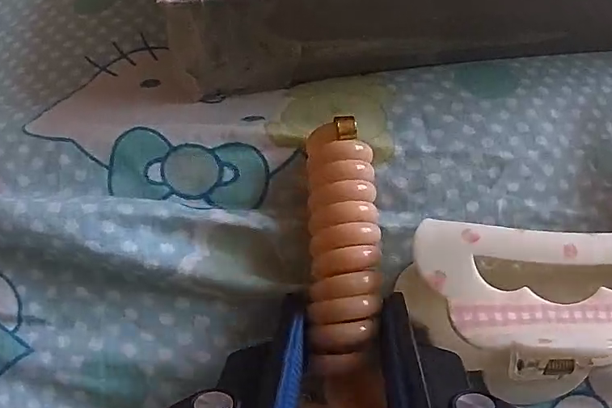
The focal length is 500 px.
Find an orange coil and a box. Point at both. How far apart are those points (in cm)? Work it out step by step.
Orange coil: pixel (343, 305), depth ≈ 10.8 cm
Box: pixel (259, 14), depth ≈ 12.0 cm
Gap across the image ≈ 7.3 cm
Depth gap = 12.0 - 10.8 = 1.2 cm
Distance = √(gap across the image² + depth gap²) = √(7.3² + 1.2²) = 7.4 cm
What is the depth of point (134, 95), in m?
0.14
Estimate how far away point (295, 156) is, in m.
0.13
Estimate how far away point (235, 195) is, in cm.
12.6
